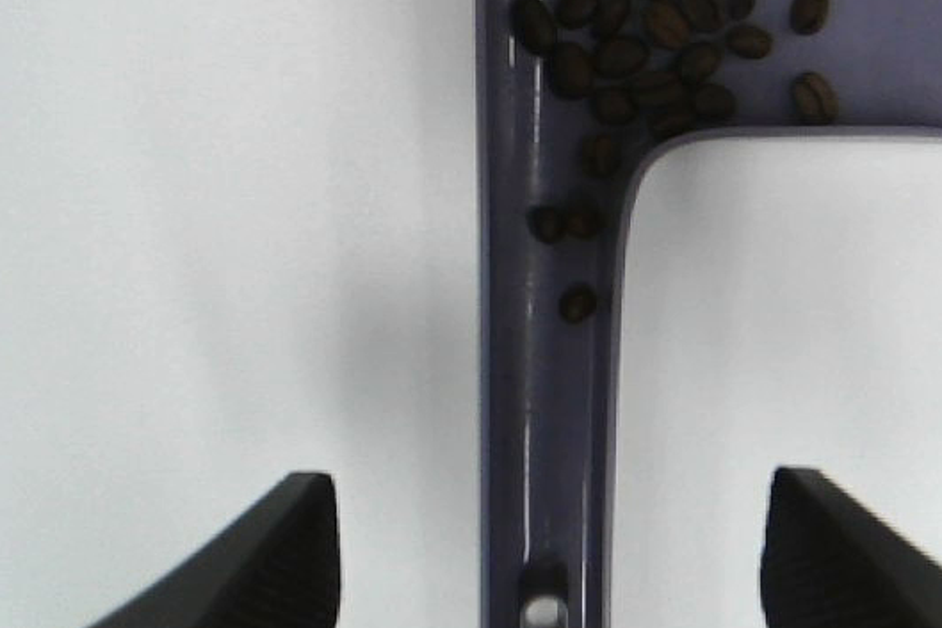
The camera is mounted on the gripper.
Are my fingertips within 2 inches of the beans near (663,22)?
No.
how much further forward from fingertips to the handle channel near (545,450)
Give it in inches.
3.2
Within 2 inches, is the end effector aimed at the handle channel near (545,450)?
Yes.
